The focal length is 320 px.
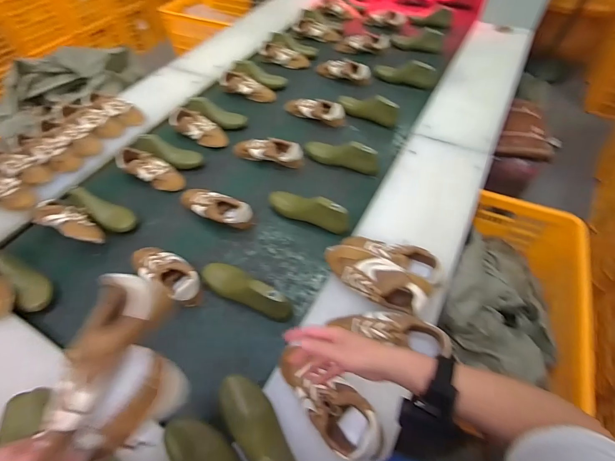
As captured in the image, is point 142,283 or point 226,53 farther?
point 226,53

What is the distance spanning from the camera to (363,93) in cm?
133.8

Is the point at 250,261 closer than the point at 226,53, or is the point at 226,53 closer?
the point at 250,261

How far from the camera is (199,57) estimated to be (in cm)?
148.8

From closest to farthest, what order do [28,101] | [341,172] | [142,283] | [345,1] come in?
[142,283] → [341,172] → [28,101] → [345,1]

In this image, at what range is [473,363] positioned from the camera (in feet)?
2.60

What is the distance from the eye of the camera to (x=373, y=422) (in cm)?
52.8

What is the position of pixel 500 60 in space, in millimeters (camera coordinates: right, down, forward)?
(775, -683, 1300)

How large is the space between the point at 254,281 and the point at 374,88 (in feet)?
3.34

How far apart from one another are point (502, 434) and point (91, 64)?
1759 mm

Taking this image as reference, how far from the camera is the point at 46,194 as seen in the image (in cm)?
97.7

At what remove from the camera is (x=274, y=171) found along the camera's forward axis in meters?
1.09

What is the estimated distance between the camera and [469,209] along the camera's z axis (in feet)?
2.76

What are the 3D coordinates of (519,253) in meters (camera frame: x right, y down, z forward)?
(0.742, 0.080, 1.135)

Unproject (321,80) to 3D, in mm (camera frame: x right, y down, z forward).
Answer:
(58, -637, 1379)

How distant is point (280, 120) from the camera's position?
1.21m

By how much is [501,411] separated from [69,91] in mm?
1837

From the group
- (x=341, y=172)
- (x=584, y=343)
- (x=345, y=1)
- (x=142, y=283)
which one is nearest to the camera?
(x=142, y=283)

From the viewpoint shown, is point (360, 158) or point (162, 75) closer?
point (360, 158)

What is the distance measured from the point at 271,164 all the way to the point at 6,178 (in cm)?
78.4

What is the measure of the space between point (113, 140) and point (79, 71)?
0.54 meters

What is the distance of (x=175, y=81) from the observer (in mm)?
1422

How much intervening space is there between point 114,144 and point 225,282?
0.72 meters
